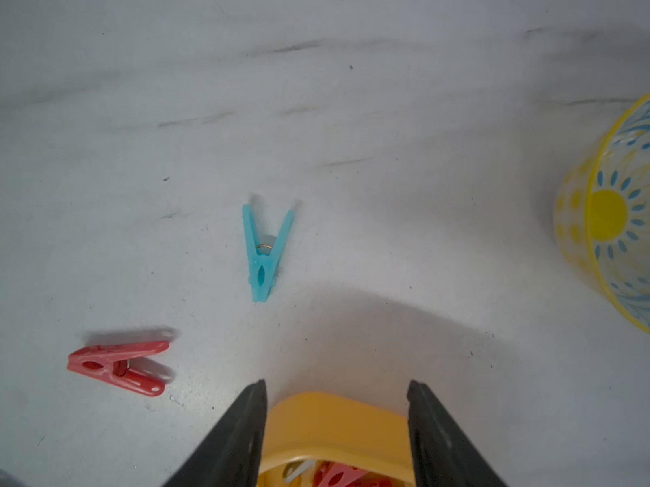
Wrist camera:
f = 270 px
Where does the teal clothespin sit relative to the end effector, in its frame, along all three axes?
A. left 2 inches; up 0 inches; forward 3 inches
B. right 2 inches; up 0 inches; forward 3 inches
A
